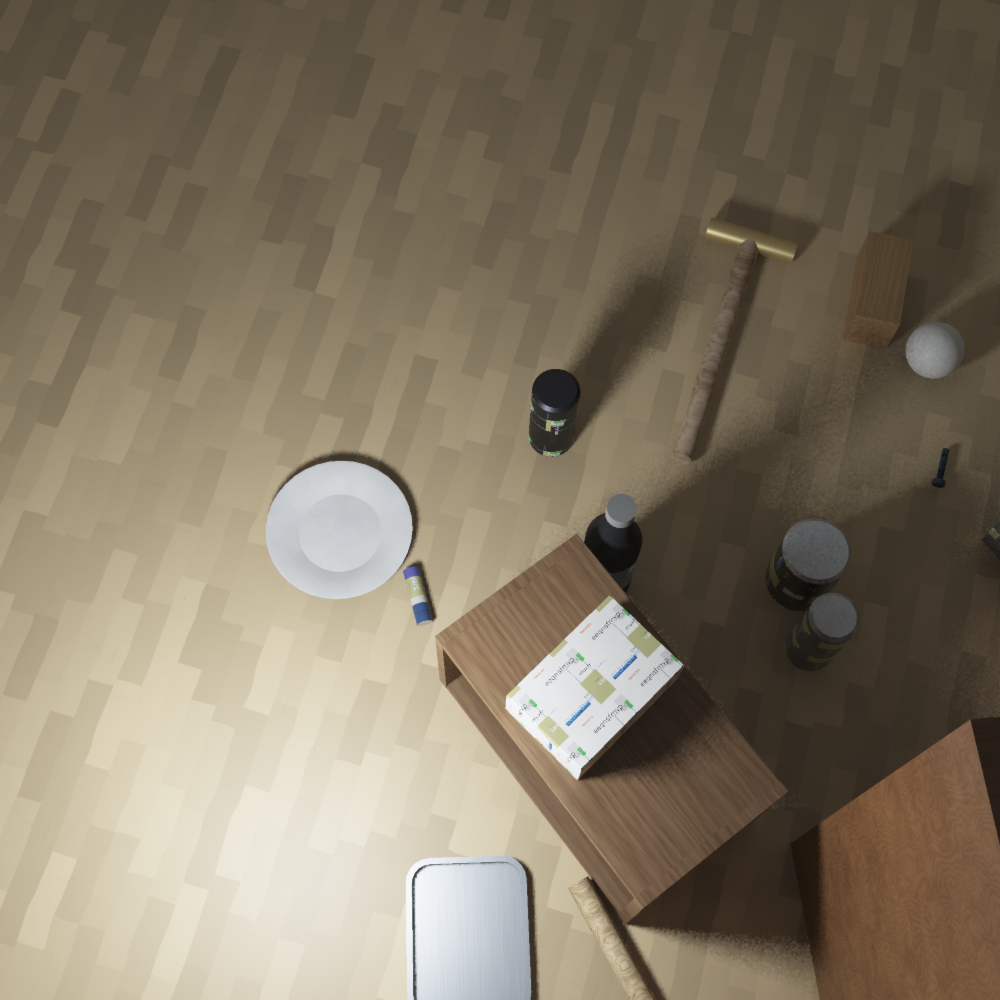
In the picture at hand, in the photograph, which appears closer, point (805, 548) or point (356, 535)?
point (805, 548)

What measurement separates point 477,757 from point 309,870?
0.700 feet

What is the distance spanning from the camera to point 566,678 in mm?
1392

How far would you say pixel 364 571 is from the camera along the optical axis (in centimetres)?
166.9

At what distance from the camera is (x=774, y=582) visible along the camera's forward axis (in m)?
1.638

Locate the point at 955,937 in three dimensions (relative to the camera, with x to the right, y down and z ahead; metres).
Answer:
(0.331, 0.318, 1.076)

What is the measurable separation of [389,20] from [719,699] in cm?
98.5

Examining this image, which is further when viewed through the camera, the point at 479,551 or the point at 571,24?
the point at 571,24

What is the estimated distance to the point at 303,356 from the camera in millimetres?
1772

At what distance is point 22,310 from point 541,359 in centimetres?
63.0

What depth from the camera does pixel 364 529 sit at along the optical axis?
1692mm

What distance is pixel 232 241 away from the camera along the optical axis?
1.826m

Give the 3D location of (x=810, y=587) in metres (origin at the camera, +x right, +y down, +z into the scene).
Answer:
(0.332, 0.093, 1.581)

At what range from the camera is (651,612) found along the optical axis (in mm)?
1665

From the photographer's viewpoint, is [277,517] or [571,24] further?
[571,24]

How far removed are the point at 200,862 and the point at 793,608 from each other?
2.302ft

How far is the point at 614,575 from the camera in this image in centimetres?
156.9

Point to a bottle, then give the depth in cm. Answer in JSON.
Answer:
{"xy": [616, 539], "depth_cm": 150.3}
